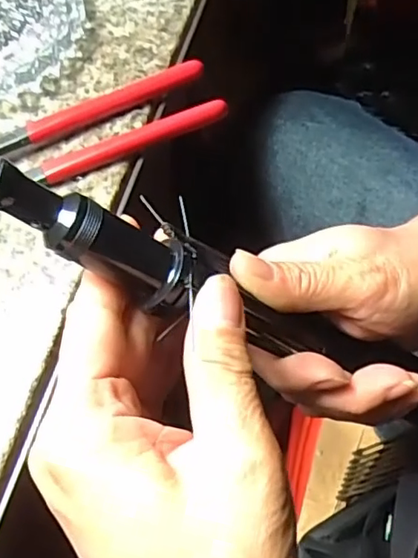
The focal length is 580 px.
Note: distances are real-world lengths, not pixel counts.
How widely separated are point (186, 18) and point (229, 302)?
0.871ft

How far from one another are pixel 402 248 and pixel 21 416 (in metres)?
0.19

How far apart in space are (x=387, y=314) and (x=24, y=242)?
0.19 meters

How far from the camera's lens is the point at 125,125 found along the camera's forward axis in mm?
338

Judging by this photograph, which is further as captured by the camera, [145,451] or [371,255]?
[371,255]

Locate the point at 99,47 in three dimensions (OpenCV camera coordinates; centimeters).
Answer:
(-6.9, -14.5, 36.5)

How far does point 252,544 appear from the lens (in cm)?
13.8

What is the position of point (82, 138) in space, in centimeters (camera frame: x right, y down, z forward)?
(-7.3, -8.1, 33.4)

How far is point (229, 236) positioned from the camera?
505 millimetres

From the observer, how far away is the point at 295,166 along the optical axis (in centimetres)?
48.7

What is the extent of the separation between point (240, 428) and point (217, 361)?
22 mm

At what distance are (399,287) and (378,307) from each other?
1.1cm

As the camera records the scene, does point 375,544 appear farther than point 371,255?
Yes

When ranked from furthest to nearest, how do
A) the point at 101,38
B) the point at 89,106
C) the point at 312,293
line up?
the point at 101,38, the point at 89,106, the point at 312,293

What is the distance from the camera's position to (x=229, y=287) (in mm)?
173

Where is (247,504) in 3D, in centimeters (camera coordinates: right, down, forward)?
(0.9, 5.5, 14.0)

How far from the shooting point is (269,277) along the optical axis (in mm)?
204

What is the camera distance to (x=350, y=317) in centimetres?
22.6

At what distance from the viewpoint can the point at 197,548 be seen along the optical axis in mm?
139

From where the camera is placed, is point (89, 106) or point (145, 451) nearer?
point (145, 451)

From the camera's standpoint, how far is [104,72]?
0.35m

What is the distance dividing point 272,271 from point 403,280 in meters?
0.06

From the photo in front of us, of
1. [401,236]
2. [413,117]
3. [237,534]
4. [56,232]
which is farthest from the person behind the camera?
[413,117]
